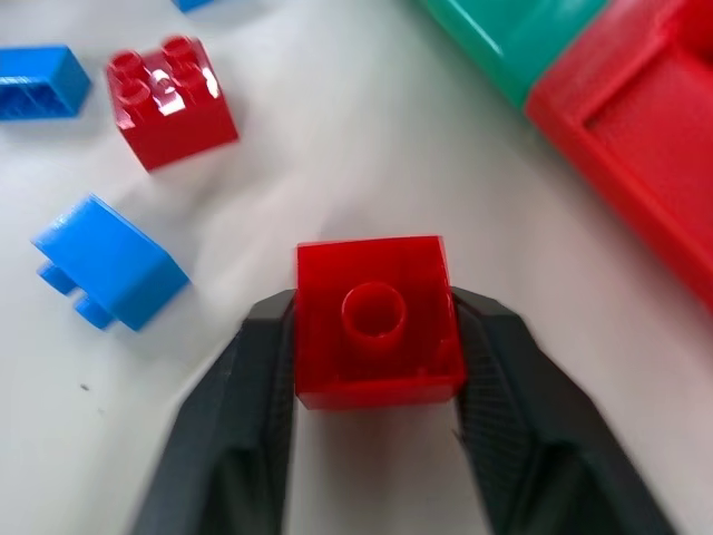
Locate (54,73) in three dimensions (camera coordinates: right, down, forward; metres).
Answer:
(-0.093, -0.060, 0.137)

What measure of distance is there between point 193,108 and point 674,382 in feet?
0.481

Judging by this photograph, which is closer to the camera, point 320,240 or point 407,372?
point 407,372

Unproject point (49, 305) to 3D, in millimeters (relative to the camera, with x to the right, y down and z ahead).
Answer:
(-85, 11, 123)

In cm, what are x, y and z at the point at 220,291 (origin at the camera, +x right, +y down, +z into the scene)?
(-3.6, 0.7, 12.3)

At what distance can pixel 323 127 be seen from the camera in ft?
0.485

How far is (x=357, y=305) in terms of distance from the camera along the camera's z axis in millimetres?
84

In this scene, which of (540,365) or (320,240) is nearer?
(540,365)

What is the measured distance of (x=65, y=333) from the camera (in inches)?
4.72

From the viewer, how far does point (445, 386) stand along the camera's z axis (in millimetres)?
80

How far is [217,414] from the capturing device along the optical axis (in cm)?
6.2

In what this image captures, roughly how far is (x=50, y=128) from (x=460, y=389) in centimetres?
15.6

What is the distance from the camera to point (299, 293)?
3.52 inches

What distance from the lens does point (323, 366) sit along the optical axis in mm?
83

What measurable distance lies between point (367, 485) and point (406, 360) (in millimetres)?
32

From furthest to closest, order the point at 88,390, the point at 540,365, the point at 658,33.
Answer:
1. the point at 88,390
2. the point at 658,33
3. the point at 540,365

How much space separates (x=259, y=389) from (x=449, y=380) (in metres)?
0.035

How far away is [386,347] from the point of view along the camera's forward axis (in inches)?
3.14

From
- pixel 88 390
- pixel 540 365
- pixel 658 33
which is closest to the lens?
pixel 540 365

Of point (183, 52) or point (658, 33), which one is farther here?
point (183, 52)

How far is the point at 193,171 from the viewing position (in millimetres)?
141

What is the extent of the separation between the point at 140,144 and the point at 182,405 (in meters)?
0.095

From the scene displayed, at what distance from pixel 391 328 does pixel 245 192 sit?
2.94 inches
